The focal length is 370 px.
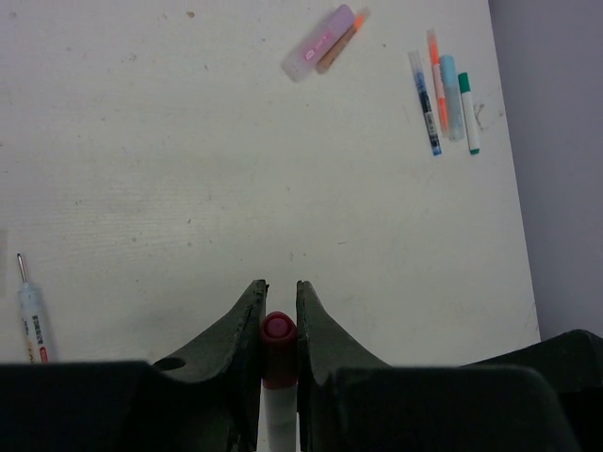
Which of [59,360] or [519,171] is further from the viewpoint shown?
[519,171]

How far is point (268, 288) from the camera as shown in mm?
330

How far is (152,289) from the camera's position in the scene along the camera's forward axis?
10.85 inches

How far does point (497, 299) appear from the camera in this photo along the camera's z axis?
539 millimetres

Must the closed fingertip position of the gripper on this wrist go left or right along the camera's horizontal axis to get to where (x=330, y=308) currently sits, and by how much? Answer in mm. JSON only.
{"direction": "right", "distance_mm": 31}

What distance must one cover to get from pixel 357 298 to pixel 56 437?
37.0 cm

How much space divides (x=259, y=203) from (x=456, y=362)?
1.097 feet

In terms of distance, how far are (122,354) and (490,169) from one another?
54.6cm

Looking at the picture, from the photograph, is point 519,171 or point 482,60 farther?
point 519,171

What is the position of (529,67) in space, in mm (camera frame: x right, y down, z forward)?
(385, -281, 631)

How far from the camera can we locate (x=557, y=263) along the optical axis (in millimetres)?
617

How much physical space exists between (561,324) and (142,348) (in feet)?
2.148

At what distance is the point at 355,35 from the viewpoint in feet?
1.404

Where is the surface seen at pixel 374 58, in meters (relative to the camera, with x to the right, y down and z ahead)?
(0.081, -0.206, 0.442)

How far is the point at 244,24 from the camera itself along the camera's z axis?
1.132 feet

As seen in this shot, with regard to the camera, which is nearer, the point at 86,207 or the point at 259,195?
the point at 86,207

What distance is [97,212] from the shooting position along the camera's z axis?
0.260m

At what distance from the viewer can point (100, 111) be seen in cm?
26.8

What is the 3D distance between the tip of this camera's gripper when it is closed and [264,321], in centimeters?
2.9

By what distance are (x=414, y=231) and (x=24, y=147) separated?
0.386m

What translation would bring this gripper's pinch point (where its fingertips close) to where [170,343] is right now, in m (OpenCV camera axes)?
(-0.097, 0.063, 0.131)

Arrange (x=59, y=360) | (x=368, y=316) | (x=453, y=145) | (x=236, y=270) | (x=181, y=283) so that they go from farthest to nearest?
1. (x=453, y=145)
2. (x=368, y=316)
3. (x=236, y=270)
4. (x=181, y=283)
5. (x=59, y=360)

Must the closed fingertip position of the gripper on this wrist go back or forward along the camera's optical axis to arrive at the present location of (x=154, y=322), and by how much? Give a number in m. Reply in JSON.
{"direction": "forward", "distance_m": 0.126}

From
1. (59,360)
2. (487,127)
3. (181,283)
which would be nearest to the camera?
(59,360)

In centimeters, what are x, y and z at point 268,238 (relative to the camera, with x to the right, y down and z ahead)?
(-3.6, 0.9, 33.6)

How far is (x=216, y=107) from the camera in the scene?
12.61 inches

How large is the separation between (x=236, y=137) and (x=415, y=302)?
27.9cm
